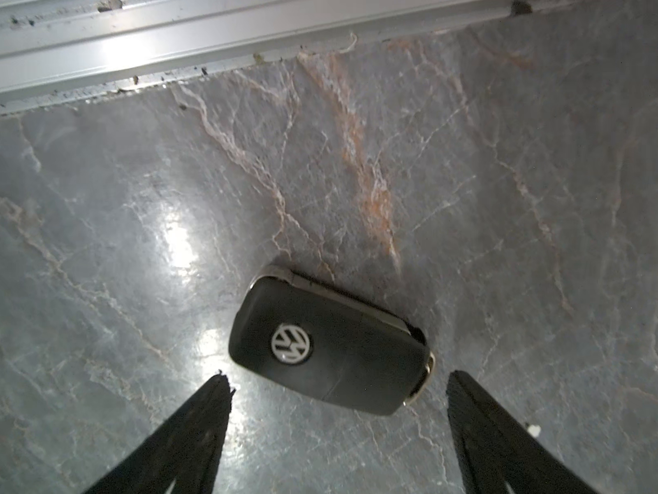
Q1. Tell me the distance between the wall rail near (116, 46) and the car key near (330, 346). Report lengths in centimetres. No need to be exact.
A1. approximately 11 centimetres

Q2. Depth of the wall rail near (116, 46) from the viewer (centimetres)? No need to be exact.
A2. approximately 9 centimetres

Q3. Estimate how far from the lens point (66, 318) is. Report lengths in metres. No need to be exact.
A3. approximately 0.10 metres

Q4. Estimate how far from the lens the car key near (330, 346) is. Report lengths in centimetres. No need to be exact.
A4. approximately 9 centimetres

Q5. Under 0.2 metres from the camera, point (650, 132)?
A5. yes

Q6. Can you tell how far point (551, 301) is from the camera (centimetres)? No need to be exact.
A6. approximately 10 centimetres

